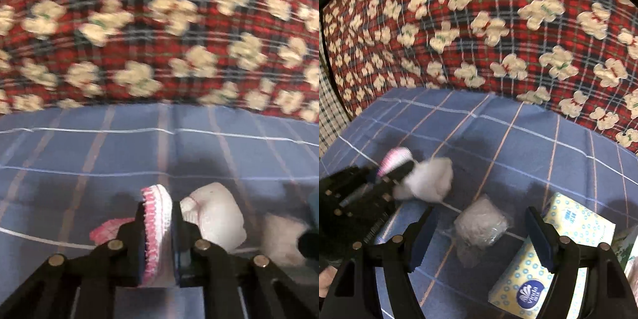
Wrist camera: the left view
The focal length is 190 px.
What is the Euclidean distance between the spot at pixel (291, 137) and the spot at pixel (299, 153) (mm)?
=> That's roughly 51 mm.
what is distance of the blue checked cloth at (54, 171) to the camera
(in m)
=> The blue checked cloth at (54, 171) sits about 0.206 m away.
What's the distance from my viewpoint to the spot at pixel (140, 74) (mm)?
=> About 298 mm.
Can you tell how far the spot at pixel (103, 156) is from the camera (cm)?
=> It's about 23.2 cm away.
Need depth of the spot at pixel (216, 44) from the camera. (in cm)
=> Maybe 26.3 cm.
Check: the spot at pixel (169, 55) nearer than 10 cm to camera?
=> no
